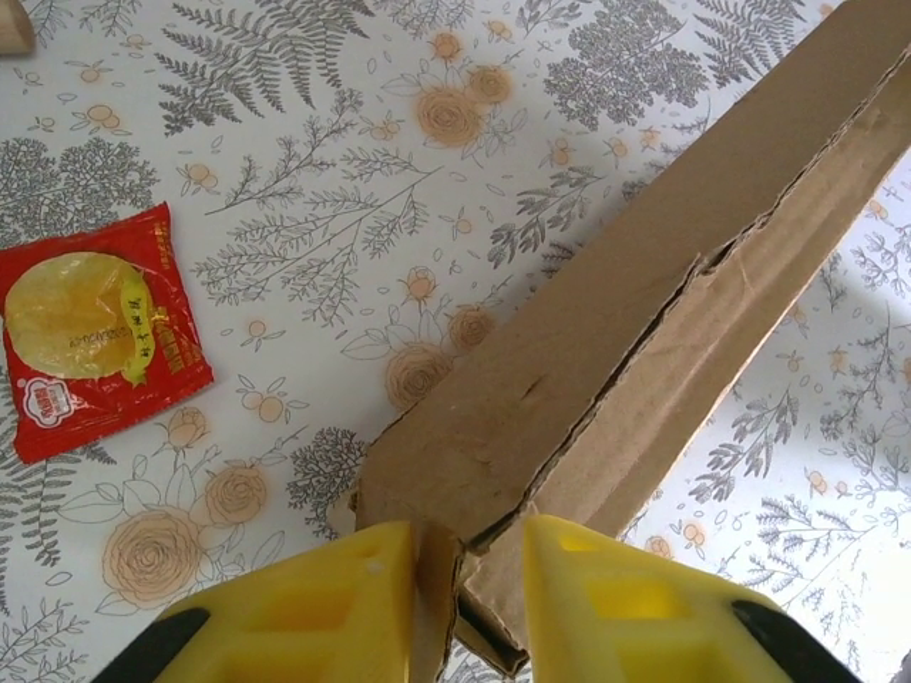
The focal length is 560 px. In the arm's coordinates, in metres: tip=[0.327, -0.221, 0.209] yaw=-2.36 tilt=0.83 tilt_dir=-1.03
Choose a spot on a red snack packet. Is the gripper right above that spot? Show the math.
Red snack packet: at (100, 330)
Where the gripper would land: (471, 545)
Gap right in the picture ≈ -0.128 m
Gap up in the picture ≈ 0.093 m
Picture right, in the arm's axes = (cos(yaw), sin(yaw)) = (cos(-2.36), sin(-2.36)) = (-0.710, -0.704)
Picture up, in the arm's axes = (-sin(yaw), cos(yaw)) = (0.704, -0.710)
Move = gap right · picture right + gap up · picture up = -0.128 · (-0.710, -0.704) + 0.093 · (0.704, -0.710) = (0.156, 0.024) m
New position = tip + move = (0.327, -0.221) + (0.156, 0.024) = (0.483, -0.197) m
Distance to move = √(0.156² + 0.024²) = 0.158 m
Lined up (within 0.02 m)? 0.158 ≥ 0.02, so no
